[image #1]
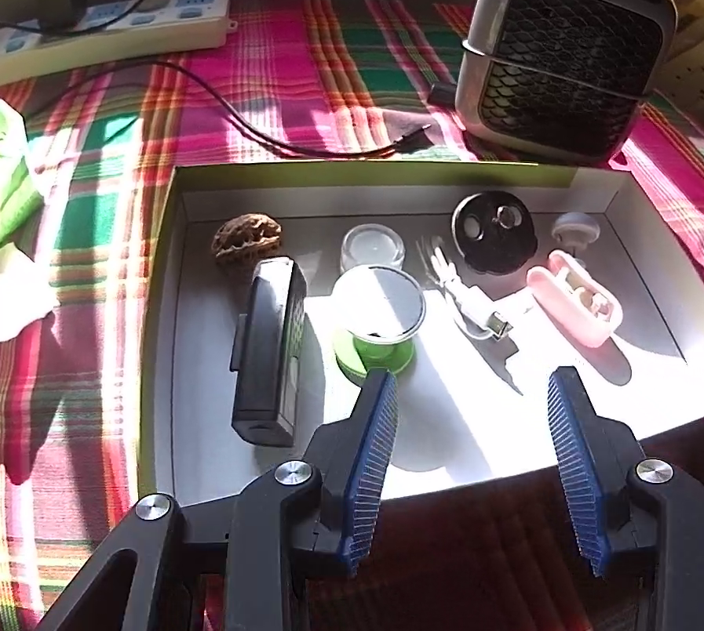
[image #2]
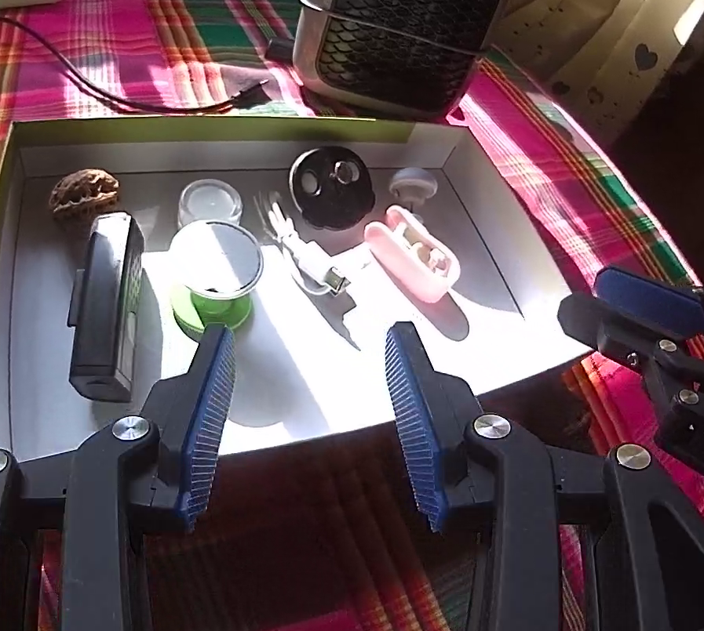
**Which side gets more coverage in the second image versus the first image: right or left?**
right

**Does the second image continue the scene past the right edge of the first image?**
yes

